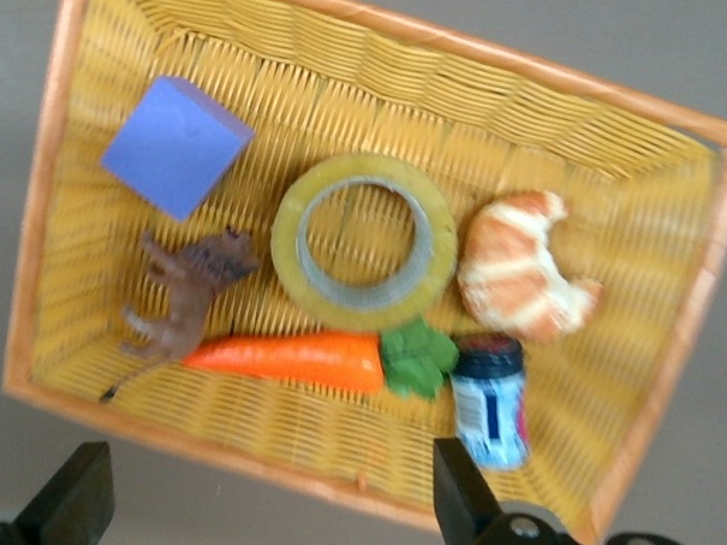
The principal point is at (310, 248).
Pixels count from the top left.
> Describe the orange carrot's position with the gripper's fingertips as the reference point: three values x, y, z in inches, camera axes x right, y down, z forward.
1.3, 0.5, 7.8
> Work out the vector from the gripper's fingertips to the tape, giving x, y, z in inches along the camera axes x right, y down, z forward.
2.2, -0.9, 7.1
